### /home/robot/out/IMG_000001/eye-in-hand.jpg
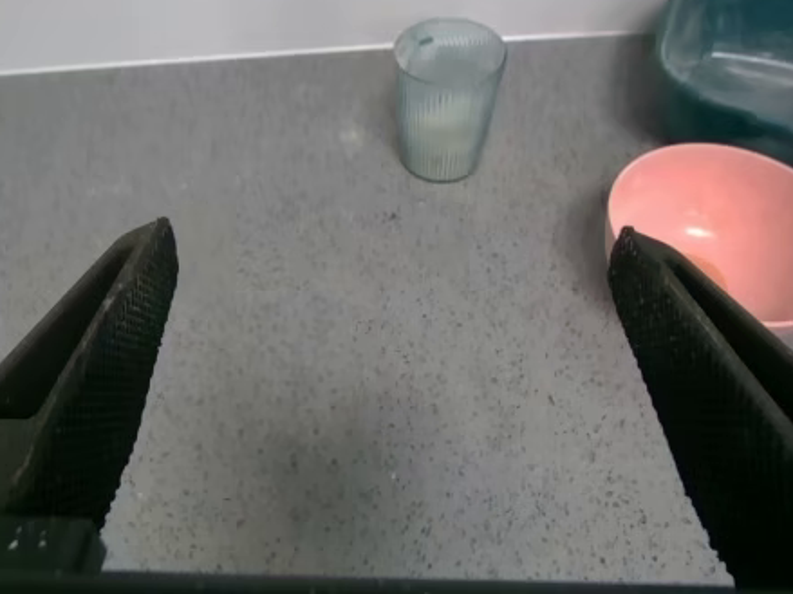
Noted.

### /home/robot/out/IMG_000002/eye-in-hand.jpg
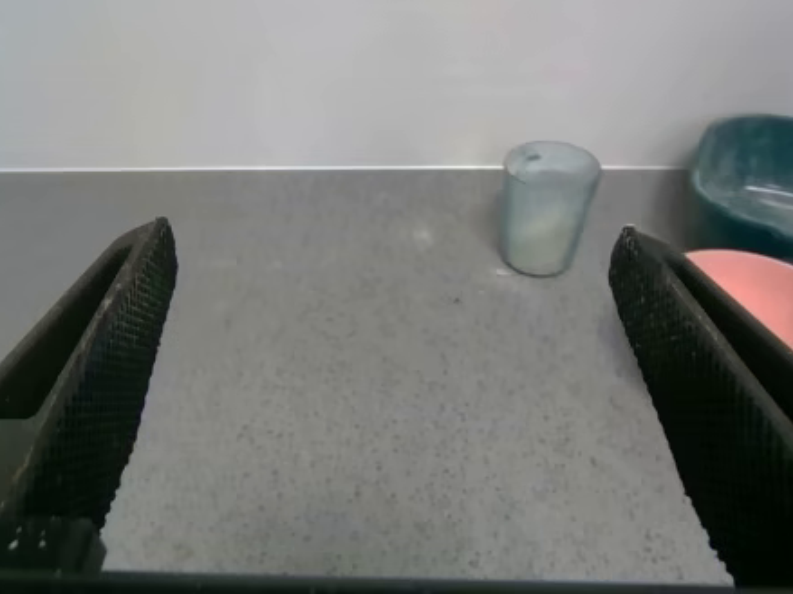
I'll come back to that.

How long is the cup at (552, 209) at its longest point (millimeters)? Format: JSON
{"value_mm": 132}
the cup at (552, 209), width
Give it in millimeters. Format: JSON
{"value_mm": 73}
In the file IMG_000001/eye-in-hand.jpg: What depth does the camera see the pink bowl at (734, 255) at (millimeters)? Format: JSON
{"value_mm": 416}
